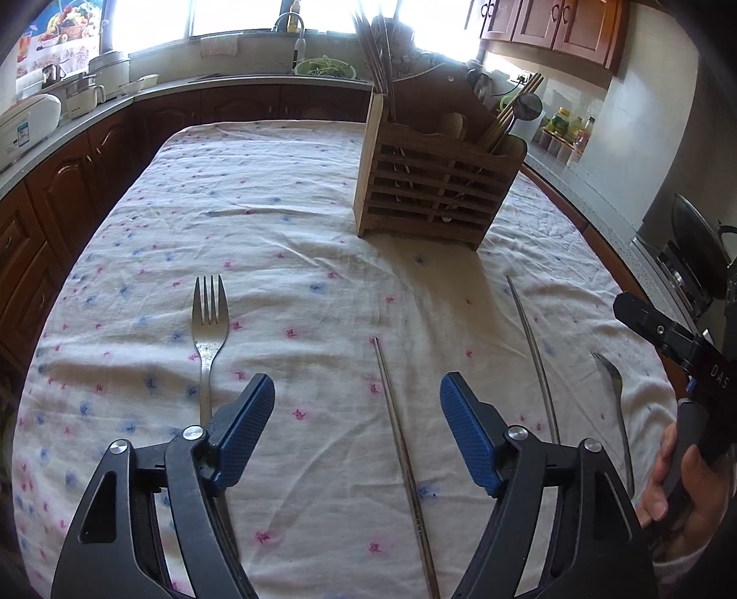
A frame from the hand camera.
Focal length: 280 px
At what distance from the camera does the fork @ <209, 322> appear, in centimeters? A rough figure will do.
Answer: Roughly 18 centimeters from the viewpoint.
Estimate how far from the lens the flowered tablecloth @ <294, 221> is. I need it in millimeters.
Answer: Approximately 270 millimeters.
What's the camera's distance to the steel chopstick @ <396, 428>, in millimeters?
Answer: The depth is 158 millimeters.
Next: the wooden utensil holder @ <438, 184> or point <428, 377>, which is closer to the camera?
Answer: Point <428, 377> is closer.
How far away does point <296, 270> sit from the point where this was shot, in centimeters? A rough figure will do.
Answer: That's 23 centimeters.
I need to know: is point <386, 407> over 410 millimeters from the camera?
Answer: no
